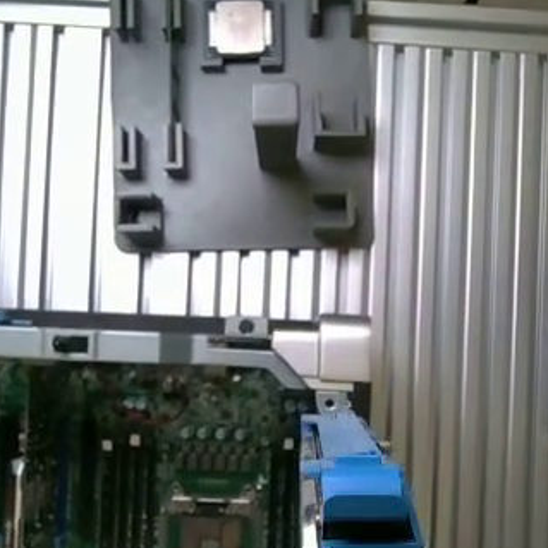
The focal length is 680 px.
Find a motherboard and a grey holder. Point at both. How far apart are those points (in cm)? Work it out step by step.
Motherboard: at (103, 502), depth: about 51.8 cm
Grey holder: at (291, 188), depth: about 54.4 cm
Gap across the image: about 28.5 cm
Depth gap = 54.4 - 51.8 = 2.6 cm
Straight-line distance = sqrt(gap across the image^2 + depth gap^2) = sqrt(28.5^2 + 2.6^2) = 28.6 cm
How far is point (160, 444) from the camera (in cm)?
52.1
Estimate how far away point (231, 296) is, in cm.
54.6
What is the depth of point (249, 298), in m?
0.55
